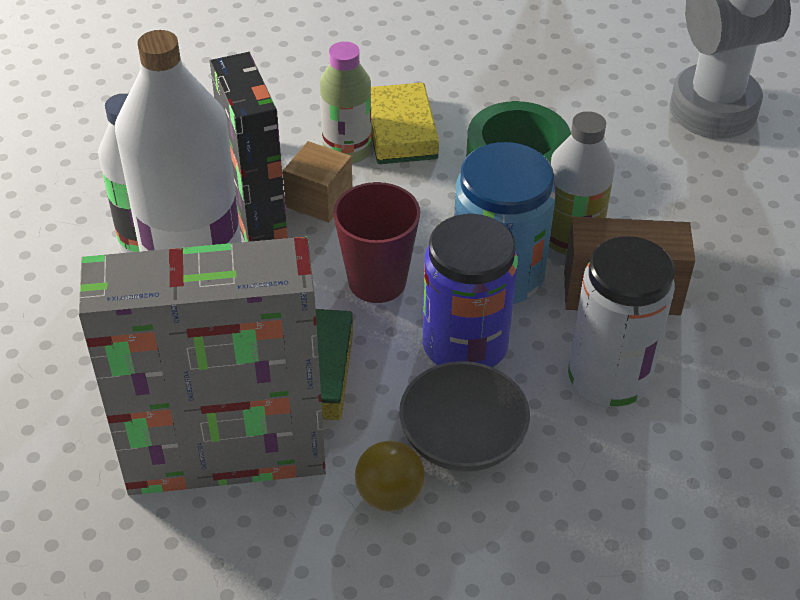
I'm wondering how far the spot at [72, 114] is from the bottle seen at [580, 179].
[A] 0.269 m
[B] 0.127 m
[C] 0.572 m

C

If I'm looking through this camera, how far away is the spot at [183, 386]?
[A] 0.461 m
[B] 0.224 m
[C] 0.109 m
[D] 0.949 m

D

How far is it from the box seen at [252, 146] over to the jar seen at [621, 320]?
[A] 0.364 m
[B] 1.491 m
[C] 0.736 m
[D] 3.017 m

A

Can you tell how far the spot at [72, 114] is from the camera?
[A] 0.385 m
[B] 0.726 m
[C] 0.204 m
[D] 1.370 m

D

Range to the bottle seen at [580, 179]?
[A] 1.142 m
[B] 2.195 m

A

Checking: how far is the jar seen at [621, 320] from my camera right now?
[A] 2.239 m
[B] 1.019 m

B

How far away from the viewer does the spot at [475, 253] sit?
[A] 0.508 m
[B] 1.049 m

B

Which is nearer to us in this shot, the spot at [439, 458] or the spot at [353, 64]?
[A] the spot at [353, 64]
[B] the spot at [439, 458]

B

